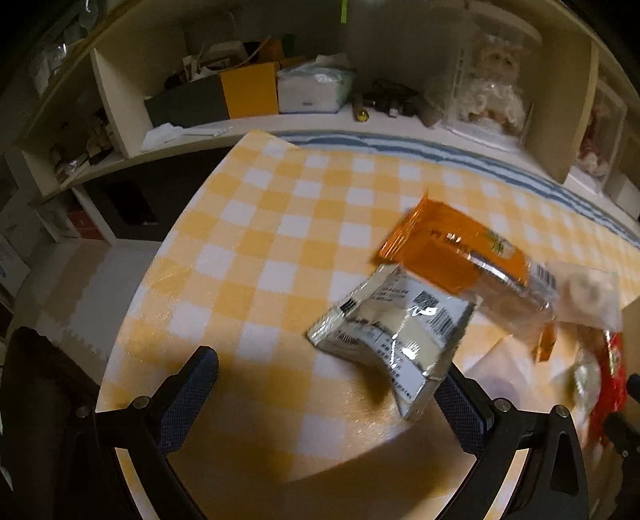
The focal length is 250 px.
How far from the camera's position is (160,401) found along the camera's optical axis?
6.6cm

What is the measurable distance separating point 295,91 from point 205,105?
142mm

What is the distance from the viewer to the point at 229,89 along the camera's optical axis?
0.251 metres

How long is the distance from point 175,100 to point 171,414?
0.410 meters

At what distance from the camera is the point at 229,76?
9.18 inches

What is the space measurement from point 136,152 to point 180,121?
0.101 metres

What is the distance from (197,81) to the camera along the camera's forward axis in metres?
0.236

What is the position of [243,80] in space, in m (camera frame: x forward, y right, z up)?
(0.240, -0.102, 0.258)

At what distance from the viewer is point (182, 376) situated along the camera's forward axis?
8.1 centimetres

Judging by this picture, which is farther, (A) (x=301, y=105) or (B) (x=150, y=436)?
(A) (x=301, y=105)

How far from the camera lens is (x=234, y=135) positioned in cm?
27.2

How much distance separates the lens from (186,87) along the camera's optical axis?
9.55 inches

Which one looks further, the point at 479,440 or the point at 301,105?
the point at 301,105

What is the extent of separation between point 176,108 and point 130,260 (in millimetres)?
496

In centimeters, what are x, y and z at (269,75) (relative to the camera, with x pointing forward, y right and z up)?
(23.5, -6.6, 25.6)

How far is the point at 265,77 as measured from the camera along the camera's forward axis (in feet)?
0.776
